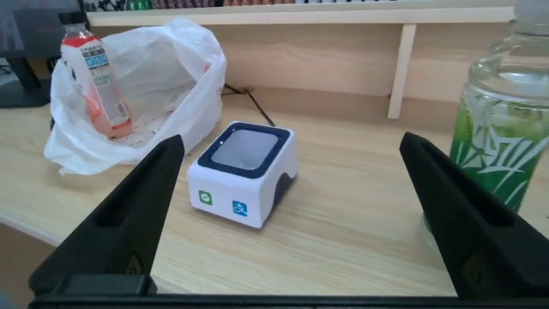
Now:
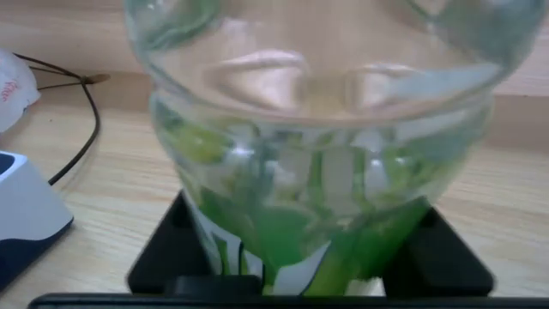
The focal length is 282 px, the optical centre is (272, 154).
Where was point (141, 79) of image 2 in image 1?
[281, 91]
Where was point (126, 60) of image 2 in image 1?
[267, 77]
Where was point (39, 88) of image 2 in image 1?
hidden
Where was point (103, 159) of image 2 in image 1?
hidden
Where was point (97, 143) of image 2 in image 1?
hidden
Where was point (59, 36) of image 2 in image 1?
hidden
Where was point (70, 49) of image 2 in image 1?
hidden
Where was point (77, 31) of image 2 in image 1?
[235, 56]
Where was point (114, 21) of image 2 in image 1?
[266, 49]
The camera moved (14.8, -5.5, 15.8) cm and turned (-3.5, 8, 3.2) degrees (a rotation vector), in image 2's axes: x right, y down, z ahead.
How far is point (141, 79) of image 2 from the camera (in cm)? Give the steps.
Match in image 1: (281, 91)
Lens distortion: small
Corrected for the turn = (281, 91) rotated by (3.5, -8, -3.2) degrees = (237, 73)
Shift in x = 237 - 141 = 96 px
Pixels from centre = 237 - 272 = -35 px
Depth = (focal length * move right - pixels from centre * move ahead) / shift = (282 * 14.8 - (-35) * 15.8) / 96 = (4173.6 - (-553)) / 96 = 4726.6 / 96 = 49.2 cm
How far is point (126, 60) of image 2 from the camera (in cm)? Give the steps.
Match in image 1: (267, 77)
Lens distortion: small
Corrected for the turn = (267, 77) rotated by (3.5, -8, -3.2) degrees = (222, 58)
Shift in x = 222 - 126 = 96 px
Pixels from centre = 222 - 272 = -50 px
Depth = (focal length * move right - pixels from centre * move ahead) / shift = (282 * 14.8 - (-50) * 15.8) / 96 = (4173.6 - (-790)) / 96 = 4963.6 / 96 = 51.7 cm
